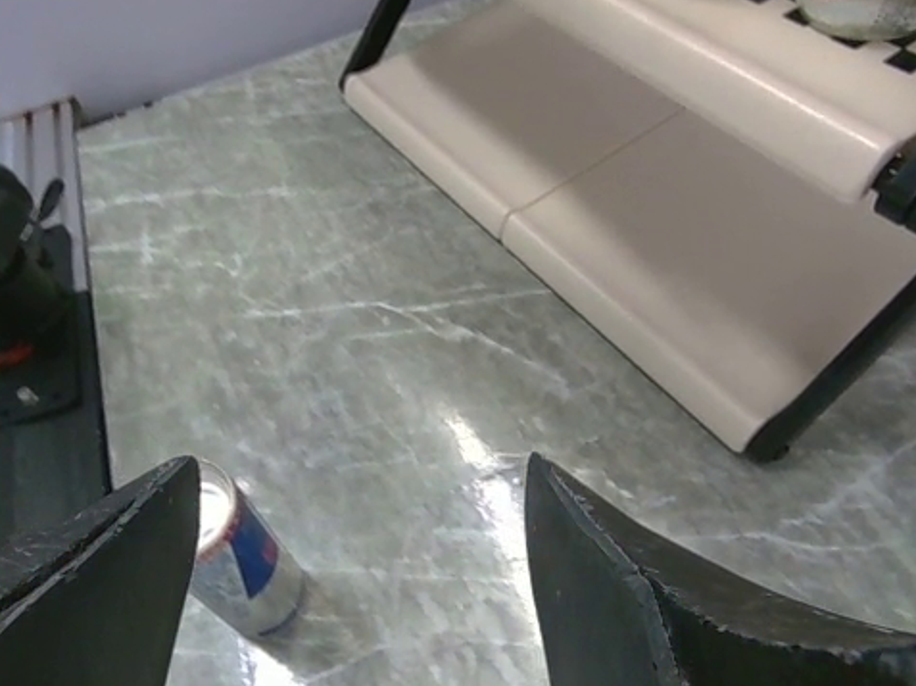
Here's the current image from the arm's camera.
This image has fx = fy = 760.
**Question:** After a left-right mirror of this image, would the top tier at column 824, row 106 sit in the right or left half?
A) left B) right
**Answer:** A) left

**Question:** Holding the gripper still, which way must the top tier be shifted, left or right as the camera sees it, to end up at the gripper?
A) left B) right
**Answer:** A) left

